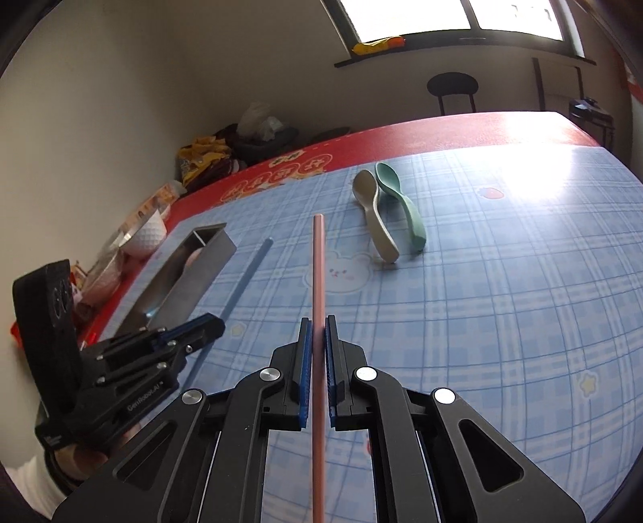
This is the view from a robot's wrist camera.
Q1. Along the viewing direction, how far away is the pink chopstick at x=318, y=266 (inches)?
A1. approx. 5.2 inches

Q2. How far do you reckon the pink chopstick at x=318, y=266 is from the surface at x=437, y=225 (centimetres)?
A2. approx. 14.4 centimetres

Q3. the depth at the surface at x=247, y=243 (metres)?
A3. approx. 0.331 metres

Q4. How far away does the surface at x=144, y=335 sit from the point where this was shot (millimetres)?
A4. approx. 163 millimetres

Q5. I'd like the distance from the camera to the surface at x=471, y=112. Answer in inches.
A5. approx. 32.7 inches

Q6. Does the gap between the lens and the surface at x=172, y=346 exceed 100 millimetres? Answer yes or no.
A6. yes

